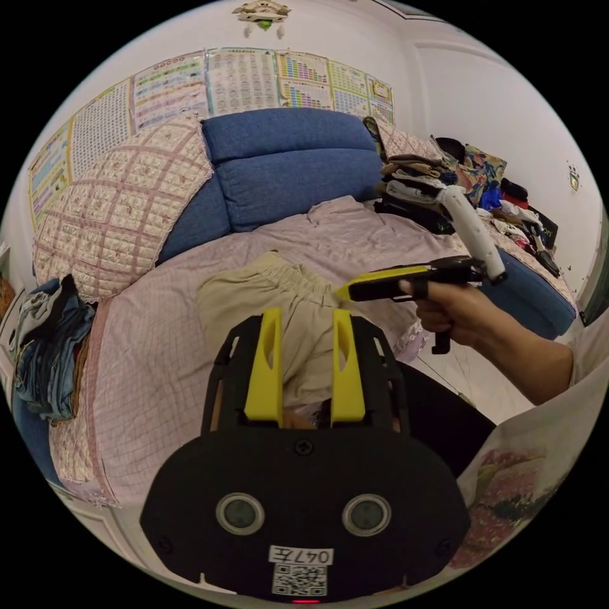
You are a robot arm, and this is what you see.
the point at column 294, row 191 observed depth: 43.2 inches
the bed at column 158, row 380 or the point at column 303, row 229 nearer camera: The bed at column 158, row 380
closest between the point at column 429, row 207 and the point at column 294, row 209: The point at column 429, row 207
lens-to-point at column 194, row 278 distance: 29.1 inches
